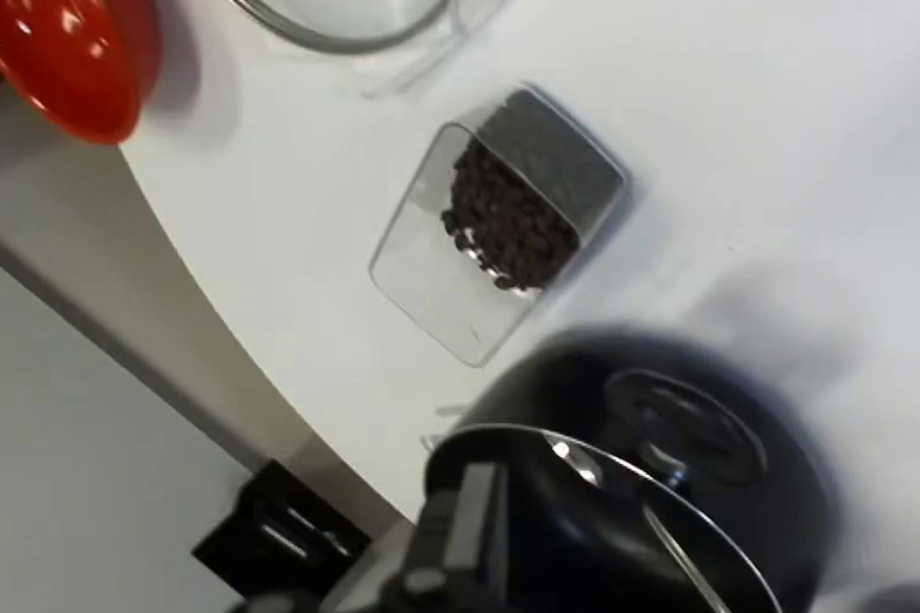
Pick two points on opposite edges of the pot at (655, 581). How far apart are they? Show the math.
True size ≈ 22.5 cm
Edge pixels: (465, 413), (820, 577)
Size in the image = √((820 − 465)² + (577 − 413)²) = 391 px
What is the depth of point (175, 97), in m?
0.592
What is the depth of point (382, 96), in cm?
49.3
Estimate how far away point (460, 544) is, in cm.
12.7
